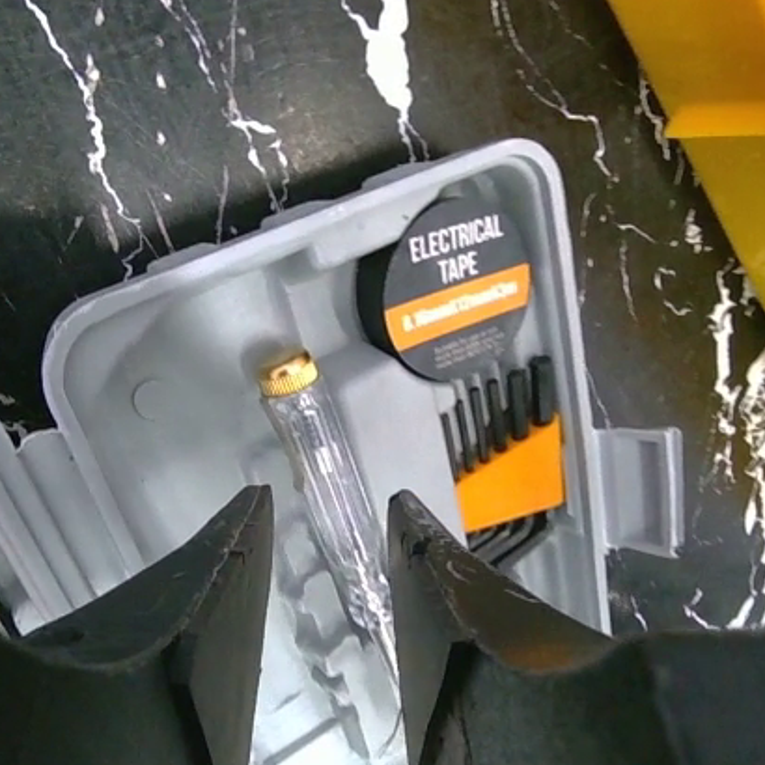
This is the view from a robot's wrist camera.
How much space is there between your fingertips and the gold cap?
2.9 centimeters
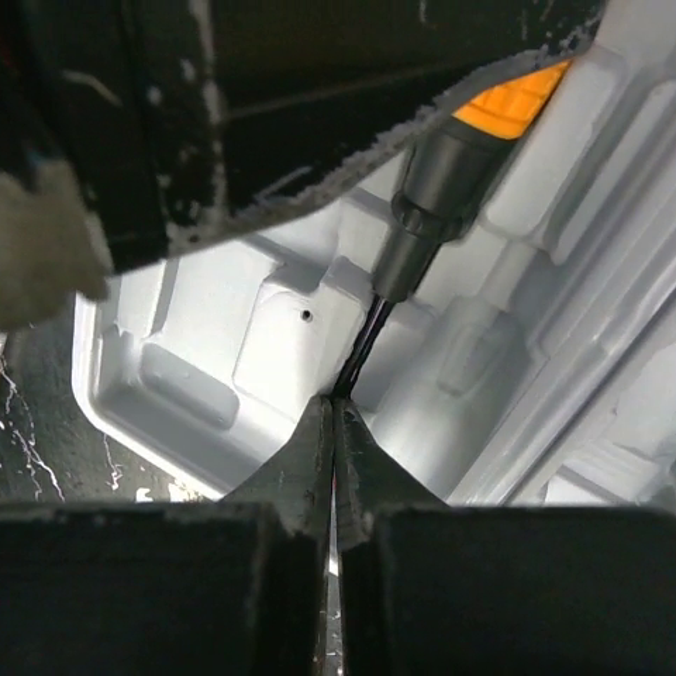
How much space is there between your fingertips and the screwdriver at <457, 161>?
7.7 centimeters
